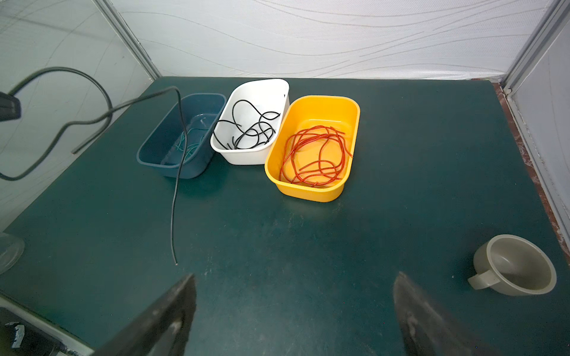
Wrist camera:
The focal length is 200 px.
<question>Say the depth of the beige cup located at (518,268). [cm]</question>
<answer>27.0 centimetres</answer>
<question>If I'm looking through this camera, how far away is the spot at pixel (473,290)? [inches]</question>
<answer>11.1 inches</answer>
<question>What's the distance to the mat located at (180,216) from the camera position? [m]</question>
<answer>0.434 metres</answer>
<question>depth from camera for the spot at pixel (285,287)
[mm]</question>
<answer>325 millimetres</answer>
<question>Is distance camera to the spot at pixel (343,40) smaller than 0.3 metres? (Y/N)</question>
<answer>N</answer>
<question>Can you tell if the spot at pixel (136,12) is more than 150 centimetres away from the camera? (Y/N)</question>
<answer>N</answer>
